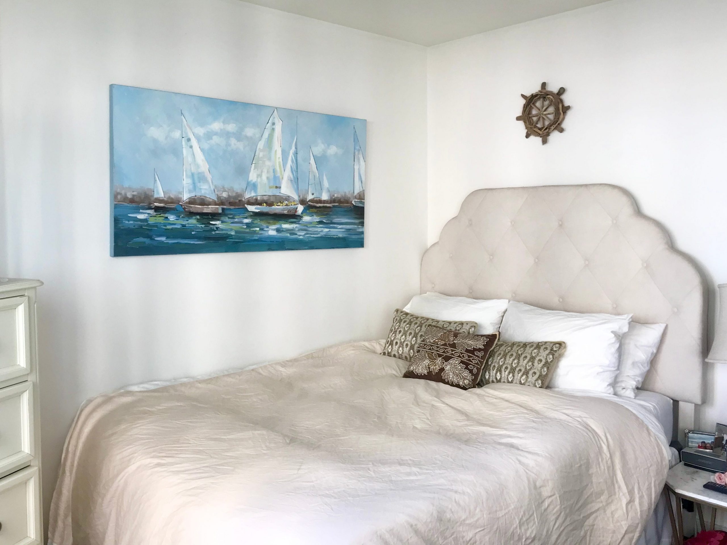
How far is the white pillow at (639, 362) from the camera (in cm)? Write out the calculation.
Endpoints: (647, 324), (619, 395)
Physical span ≈ 35.0 cm
Apparent span = √((647 - 619)² + (395 - 324)²) = 76 px
Focal length ≈ 600 px
Distance from the camera = focal length · physical span / apparent span = 600 · 35.0 / 76 = 276.3 cm
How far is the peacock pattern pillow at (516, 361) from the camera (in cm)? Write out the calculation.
Endpoints: (478, 384), (565, 343)
Physical span ≈ 43.6 cm
Apparent span = √((565 - 478)² + (384 - 343)²) = 96 px
Distance from the camera = focal length · physical span / apparent span = 600 · 43.6 / 96 = 272.5 cm
